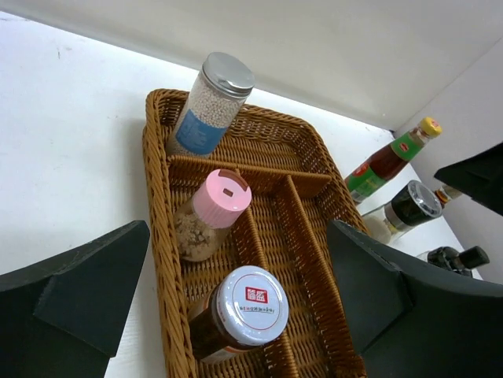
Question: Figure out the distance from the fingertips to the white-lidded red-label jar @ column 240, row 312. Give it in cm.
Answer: 11.2 cm from the fingertips.

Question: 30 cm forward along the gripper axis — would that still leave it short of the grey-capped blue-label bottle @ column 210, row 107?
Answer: no

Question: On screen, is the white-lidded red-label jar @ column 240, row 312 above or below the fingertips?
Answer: The white-lidded red-label jar @ column 240, row 312 appears below the fingertips in the camera image.

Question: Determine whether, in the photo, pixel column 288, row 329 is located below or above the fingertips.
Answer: Pixel column 288, row 329 appears below the fingertips in the photo.

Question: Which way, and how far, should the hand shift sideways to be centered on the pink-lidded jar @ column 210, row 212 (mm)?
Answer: From here, 27 mm left.

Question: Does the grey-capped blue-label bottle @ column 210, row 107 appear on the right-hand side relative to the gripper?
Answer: no

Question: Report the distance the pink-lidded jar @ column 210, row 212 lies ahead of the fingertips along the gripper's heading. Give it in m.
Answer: About 0.081 m along the axis.

